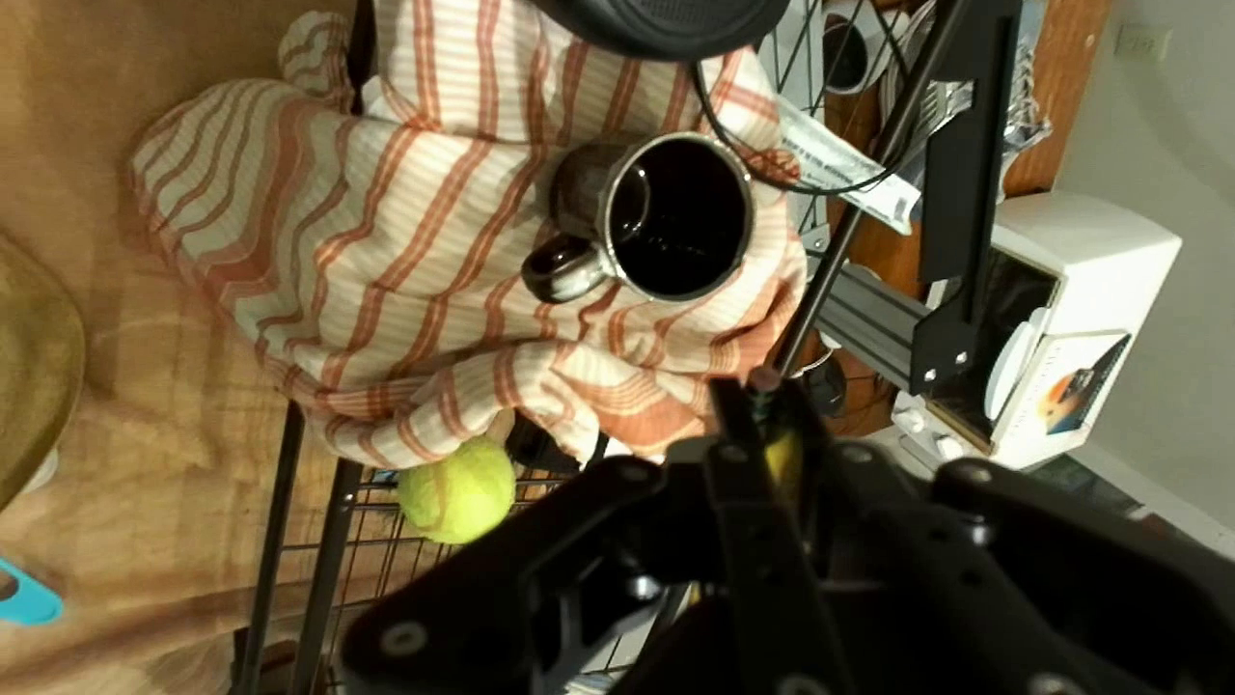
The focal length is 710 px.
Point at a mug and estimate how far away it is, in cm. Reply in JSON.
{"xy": [649, 196], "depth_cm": 34.2}
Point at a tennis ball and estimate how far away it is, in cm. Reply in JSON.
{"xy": [456, 490], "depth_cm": 37.4}
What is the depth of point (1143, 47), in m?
2.032
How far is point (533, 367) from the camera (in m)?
0.305
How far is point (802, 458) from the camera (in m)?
0.136
